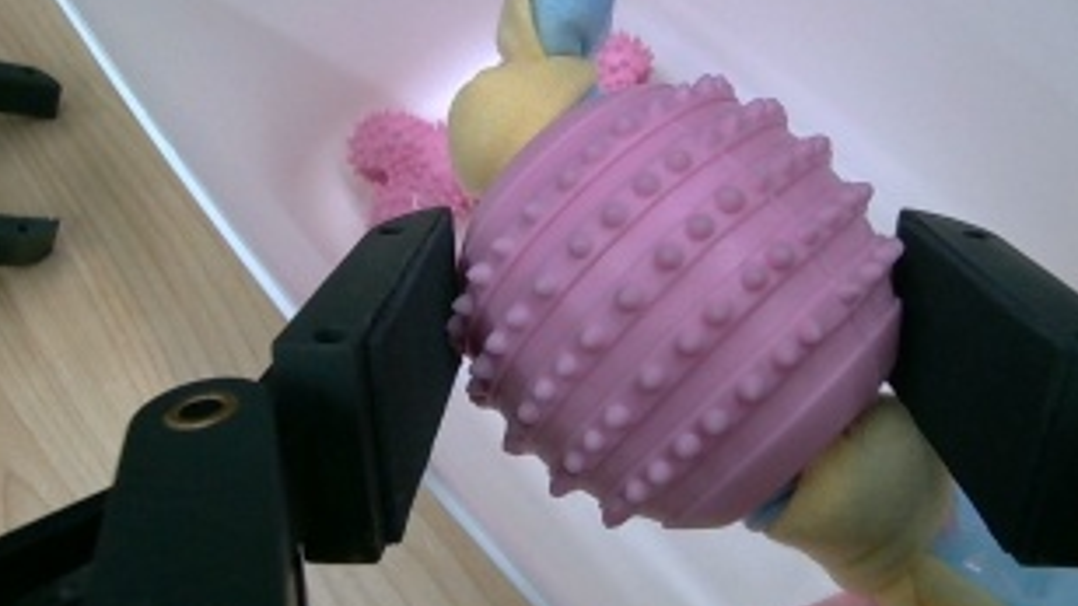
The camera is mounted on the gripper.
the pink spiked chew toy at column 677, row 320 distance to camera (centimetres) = 7.8
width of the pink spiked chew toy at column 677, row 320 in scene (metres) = 0.050
